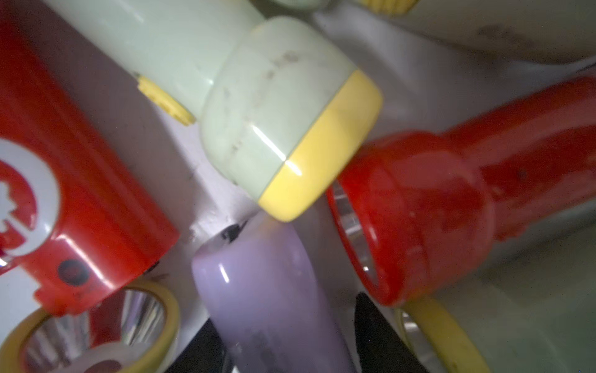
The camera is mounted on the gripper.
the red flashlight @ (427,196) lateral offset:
1.2 inches right.
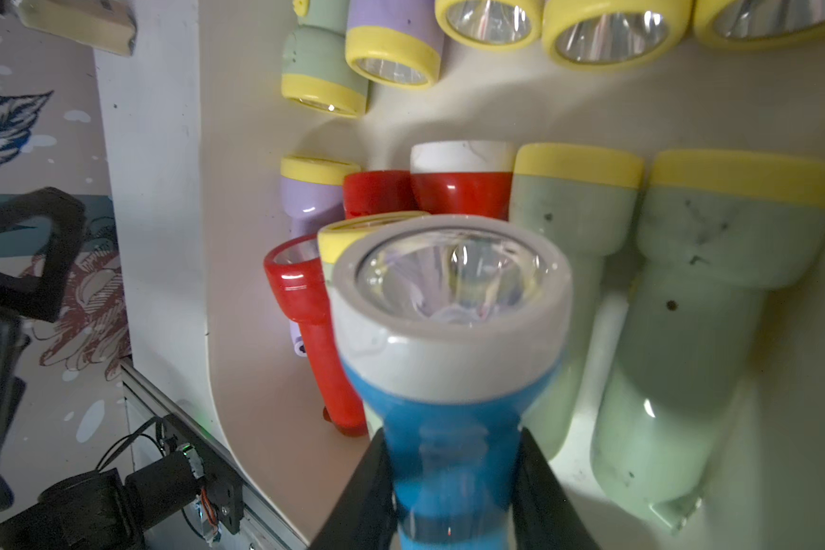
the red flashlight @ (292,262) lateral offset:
3.3 inches left.
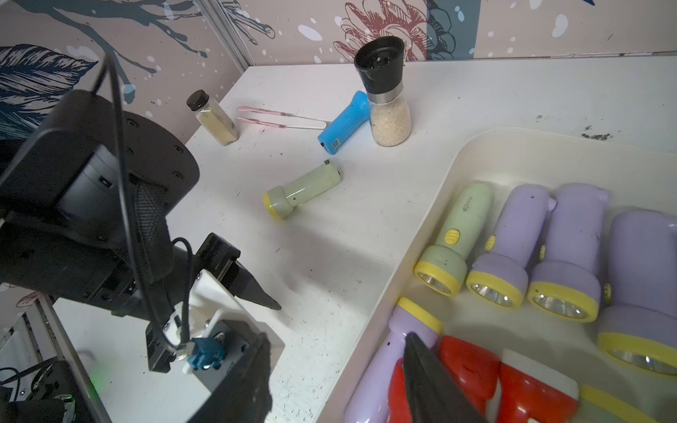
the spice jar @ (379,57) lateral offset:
2.0 inches right.
